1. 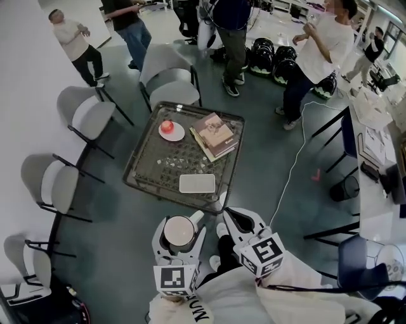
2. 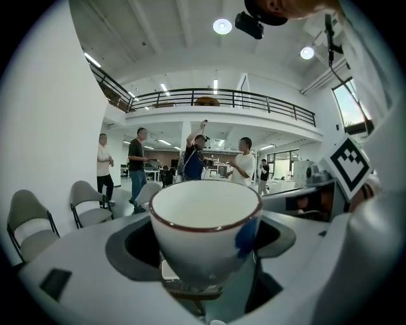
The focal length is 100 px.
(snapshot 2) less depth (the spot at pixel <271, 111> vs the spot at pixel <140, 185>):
the spot at pixel <140, 185>
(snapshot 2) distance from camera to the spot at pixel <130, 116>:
2.63 m
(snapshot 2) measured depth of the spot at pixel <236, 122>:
2.49 m
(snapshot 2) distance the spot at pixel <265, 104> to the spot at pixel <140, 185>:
4.36 m
